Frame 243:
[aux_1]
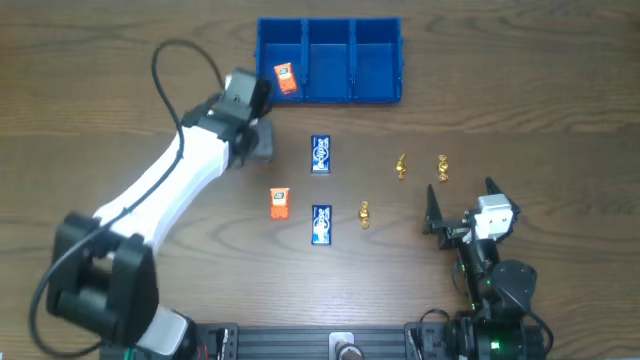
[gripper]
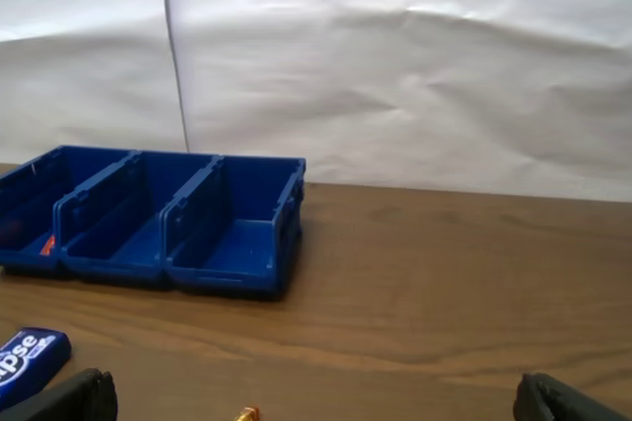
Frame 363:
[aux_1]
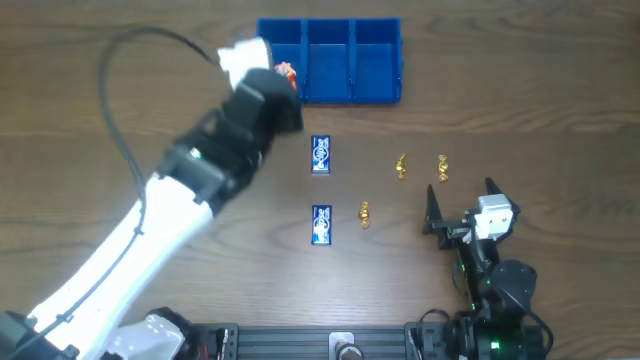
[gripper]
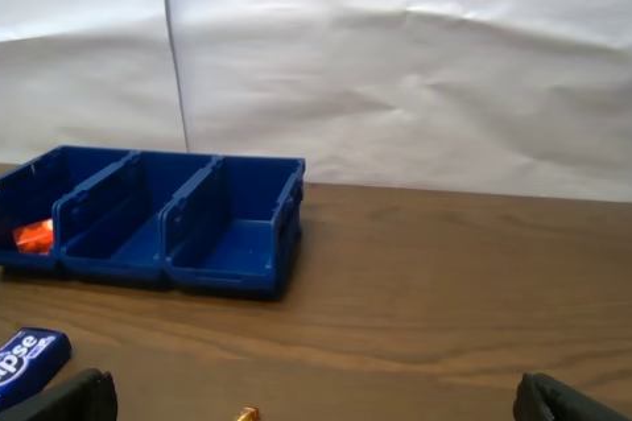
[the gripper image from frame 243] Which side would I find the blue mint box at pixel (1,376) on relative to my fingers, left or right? left
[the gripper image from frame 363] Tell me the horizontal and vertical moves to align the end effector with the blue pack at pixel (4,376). left: 8.3 in; down: 5.5 in
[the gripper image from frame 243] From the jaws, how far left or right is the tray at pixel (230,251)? left: 4.0 in
